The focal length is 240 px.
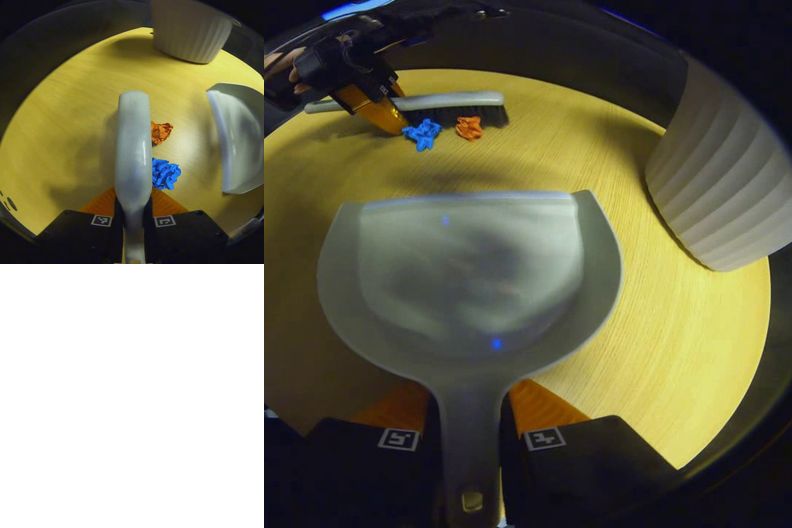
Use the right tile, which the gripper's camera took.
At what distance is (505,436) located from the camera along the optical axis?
70 millimetres

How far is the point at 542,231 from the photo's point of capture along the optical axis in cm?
17.9

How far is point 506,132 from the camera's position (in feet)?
0.809

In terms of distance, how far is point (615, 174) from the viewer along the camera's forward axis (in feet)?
0.806

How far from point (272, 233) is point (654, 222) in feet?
1.439

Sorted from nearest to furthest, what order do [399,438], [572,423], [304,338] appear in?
[399,438], [572,423], [304,338]

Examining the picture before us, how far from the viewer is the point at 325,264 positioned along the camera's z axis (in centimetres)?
11.4

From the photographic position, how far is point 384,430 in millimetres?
54

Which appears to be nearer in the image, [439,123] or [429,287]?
[429,287]

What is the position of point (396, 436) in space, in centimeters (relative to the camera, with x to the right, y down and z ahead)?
(-4.2, 7.2, 5.3)

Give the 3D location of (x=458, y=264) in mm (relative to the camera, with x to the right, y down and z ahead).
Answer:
(-49, 0, 162)

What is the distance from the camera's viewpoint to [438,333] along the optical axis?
143mm

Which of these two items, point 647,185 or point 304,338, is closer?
point 304,338

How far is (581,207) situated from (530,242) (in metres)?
0.054

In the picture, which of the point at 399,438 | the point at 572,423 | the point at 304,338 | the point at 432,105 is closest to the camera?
the point at 399,438

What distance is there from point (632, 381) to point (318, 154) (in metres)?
0.482

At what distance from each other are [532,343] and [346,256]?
154mm

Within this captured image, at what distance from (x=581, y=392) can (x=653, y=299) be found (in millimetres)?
109

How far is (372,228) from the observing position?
0.510ft

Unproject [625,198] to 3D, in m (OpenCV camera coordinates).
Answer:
(0.109, -0.079, 0.232)

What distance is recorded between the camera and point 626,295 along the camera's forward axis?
0.619 feet

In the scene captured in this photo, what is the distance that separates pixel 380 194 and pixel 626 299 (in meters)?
0.251

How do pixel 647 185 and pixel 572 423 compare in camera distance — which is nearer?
pixel 572 423
